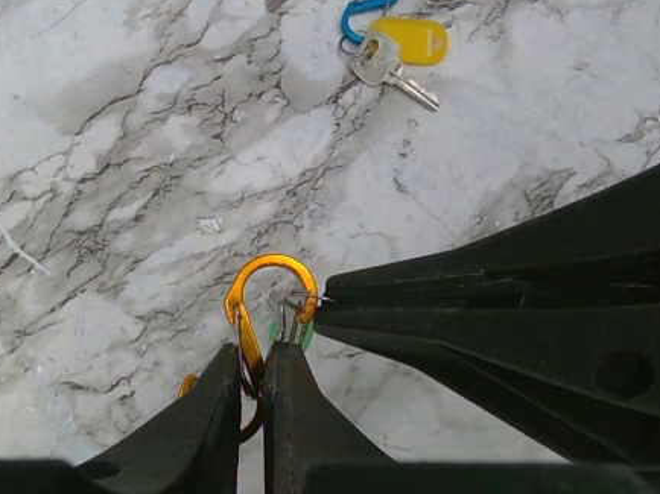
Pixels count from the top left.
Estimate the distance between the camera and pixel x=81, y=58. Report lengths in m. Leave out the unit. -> 0.265
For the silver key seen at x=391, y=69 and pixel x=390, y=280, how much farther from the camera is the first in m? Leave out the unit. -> 0.175
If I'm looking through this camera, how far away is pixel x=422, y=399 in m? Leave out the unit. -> 0.285
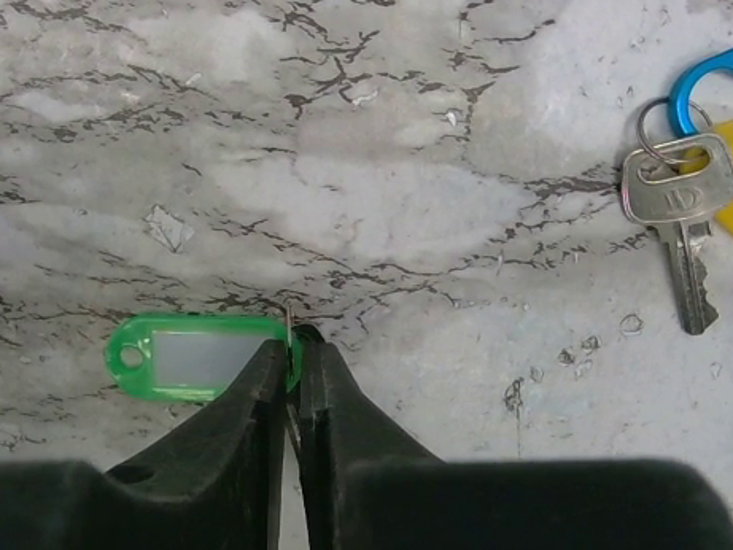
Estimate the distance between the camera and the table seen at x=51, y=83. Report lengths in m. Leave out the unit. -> 0.137
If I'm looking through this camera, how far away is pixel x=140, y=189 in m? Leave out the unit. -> 0.144
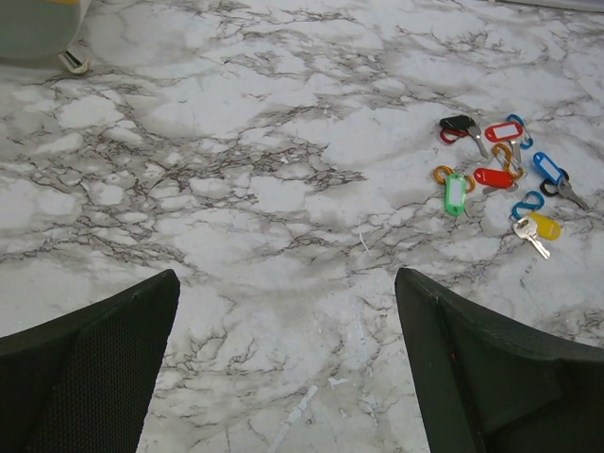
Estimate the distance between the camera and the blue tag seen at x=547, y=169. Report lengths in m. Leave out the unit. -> 0.448
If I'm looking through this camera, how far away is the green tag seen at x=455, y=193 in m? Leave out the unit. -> 0.418
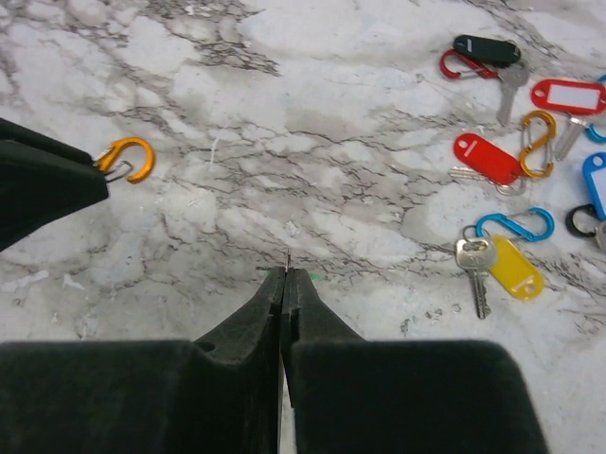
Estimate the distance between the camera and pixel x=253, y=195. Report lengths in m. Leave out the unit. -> 0.262
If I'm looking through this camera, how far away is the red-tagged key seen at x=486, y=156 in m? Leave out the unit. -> 0.256
